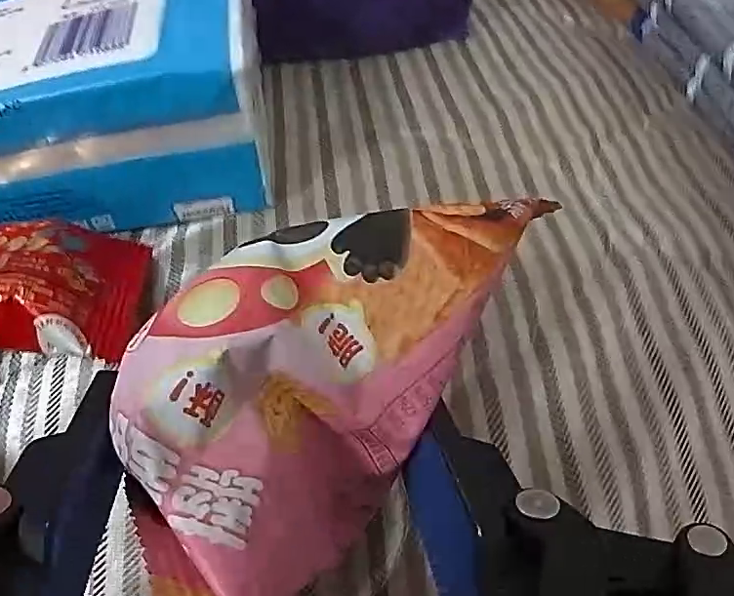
- The spot at pixel <25, 124> vs the spot at pixel <563, 179>, which is nearer the lens?
- The spot at pixel <25, 124> is in front.
- What's the camera's distance to the spot at pixel <626, 509>? Roughly is fine.
- Maybe 0.13 m.
- The spot at pixel <61, 372> and the spot at pixel <392, 7>: which is further from the camera?
- The spot at pixel <392, 7> is further away.
- camera to the spot at pixel <640, 9> distance pls
Roughly is fine.
- It's 0.23 m away.
- How far away does the spot at pixel <527, 134> sit from the point where this was shot? Roughly is fine.
- I'd estimate 0.20 m.
- How much distance lies between the spot at pixel <61, 372> and the spot at pixel <563, 179>, point to point? Roughly is fine.
- I get 0.17 m.
